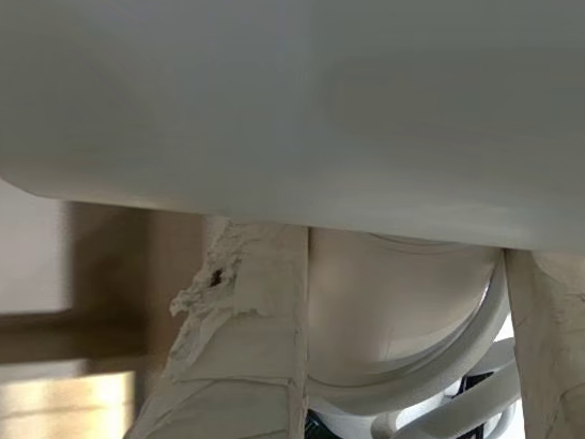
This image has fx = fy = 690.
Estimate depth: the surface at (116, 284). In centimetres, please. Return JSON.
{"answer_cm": 85.7}
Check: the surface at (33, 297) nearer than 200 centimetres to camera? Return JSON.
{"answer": true}
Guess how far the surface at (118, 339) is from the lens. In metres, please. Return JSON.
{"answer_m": 0.783}
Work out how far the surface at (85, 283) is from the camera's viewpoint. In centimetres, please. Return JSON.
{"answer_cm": 84.5}
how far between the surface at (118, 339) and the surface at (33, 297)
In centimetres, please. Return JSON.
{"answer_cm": 12.3}
